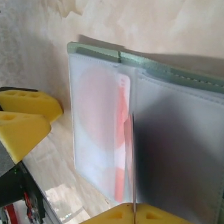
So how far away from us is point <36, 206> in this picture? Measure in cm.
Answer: ~42.2 cm
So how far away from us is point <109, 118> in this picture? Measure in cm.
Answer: ~14.6 cm
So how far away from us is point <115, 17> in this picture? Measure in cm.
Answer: ~13.4 cm
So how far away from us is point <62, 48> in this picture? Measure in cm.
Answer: ~20.5 cm
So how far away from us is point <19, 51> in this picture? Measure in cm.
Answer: ~33.0 cm
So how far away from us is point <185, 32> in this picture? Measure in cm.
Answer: ~9.6 cm
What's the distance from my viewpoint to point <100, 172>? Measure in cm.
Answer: ~16.9 cm
